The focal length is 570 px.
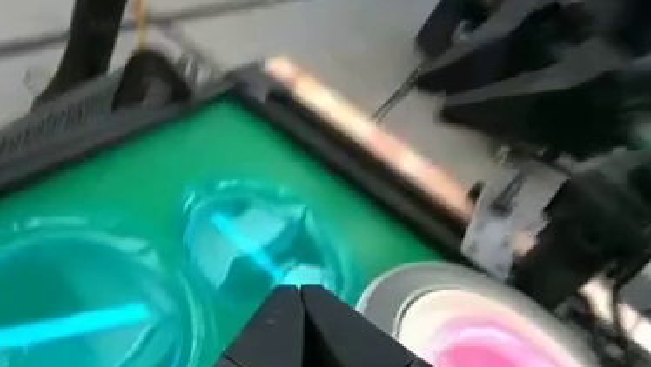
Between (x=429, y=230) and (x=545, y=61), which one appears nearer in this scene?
(x=545, y=61)

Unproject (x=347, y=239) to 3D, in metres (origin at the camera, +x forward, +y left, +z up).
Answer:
(0.517, -0.018, -0.051)

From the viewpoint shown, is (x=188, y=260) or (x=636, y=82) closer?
(x=636, y=82)

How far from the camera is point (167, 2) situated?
307.0cm

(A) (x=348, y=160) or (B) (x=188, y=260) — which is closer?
(B) (x=188, y=260)

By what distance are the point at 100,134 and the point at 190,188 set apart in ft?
0.28

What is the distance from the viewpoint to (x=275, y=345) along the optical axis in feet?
0.25

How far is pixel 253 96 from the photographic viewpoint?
0.62m

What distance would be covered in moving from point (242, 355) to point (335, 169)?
1.755 ft

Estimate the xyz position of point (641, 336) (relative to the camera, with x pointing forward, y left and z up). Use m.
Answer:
(0.651, -0.336, -0.167)

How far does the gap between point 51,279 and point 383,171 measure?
0.41 m

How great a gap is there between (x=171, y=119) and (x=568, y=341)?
0.40 m

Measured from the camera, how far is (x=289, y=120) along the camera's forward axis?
621mm

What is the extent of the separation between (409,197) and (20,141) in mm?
560

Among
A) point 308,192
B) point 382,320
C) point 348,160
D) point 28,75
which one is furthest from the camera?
point 28,75

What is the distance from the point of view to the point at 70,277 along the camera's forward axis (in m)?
0.32

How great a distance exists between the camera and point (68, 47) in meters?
1.65

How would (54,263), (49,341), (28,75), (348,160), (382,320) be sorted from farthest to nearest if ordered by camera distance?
1. (28,75)
2. (348,160)
3. (382,320)
4. (54,263)
5. (49,341)

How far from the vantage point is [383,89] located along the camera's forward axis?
12.111ft

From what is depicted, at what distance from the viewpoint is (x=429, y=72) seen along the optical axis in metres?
0.31

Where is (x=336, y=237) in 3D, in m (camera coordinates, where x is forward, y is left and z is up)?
(0.498, -0.008, -0.048)

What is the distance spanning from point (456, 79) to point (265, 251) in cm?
20.2

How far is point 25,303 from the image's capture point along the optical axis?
0.29 metres
